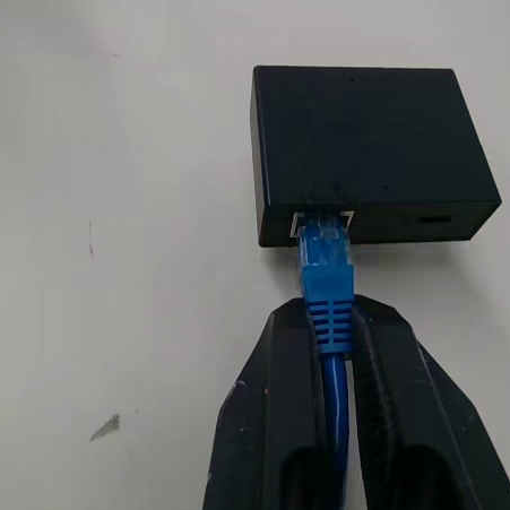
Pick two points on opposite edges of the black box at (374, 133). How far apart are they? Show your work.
True span ≈ 4.4 cm
Endpoints: (372, 67), (378, 243)
Span in the image = √((378 − 372)² + (243 − 67)²) = 176 px
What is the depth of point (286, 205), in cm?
9.2
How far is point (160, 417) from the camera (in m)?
0.105
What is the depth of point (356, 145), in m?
0.100
